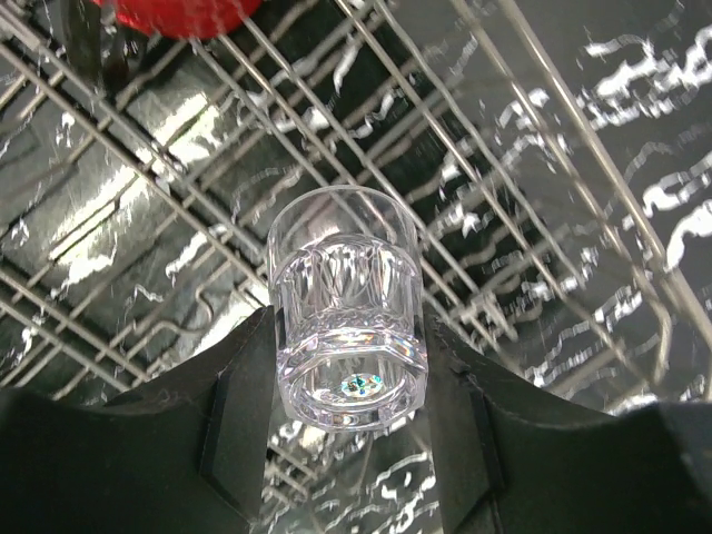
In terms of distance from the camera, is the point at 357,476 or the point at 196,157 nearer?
the point at 196,157

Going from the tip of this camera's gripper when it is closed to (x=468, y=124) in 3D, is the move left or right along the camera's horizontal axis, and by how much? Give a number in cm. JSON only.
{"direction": "right", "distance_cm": 6.8}

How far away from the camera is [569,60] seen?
0.846 ft

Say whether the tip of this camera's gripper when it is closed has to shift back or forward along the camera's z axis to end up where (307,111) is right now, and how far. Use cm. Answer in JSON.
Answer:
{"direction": "forward", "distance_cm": 9.5}

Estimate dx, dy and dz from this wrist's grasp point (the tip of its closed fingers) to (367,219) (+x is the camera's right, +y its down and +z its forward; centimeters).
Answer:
(0.5, -3.7, 0.5)

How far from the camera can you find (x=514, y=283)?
0.994ft

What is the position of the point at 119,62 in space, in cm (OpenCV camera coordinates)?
(-12.0, -10.5, 21.6)

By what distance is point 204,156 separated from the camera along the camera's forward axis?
0.245 m

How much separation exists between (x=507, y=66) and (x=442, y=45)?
4.2cm

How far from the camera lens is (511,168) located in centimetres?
27.4

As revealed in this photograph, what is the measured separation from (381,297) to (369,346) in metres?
0.019

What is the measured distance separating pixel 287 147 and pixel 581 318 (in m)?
0.245

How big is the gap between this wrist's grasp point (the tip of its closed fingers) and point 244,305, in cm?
14.9

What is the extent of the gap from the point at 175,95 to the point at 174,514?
0.802 feet

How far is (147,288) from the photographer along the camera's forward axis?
268mm

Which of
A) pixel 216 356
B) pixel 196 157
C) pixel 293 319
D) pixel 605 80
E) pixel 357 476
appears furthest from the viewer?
pixel 357 476

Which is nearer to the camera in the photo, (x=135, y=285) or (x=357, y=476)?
(x=135, y=285)

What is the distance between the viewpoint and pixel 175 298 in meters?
0.273

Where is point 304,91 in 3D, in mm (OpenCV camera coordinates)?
(-30, -100, 241)

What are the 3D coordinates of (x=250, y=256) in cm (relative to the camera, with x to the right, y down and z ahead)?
(-6.6, -0.9, 26.9)

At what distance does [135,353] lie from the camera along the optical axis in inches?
11.01

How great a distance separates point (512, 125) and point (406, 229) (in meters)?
0.149

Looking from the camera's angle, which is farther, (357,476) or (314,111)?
(357,476)

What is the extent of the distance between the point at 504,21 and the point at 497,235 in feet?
0.415

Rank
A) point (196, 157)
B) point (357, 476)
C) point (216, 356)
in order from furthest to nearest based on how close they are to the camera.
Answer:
1. point (357, 476)
2. point (196, 157)
3. point (216, 356)

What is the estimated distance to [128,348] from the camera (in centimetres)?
27.8

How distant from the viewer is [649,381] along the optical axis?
0.354m
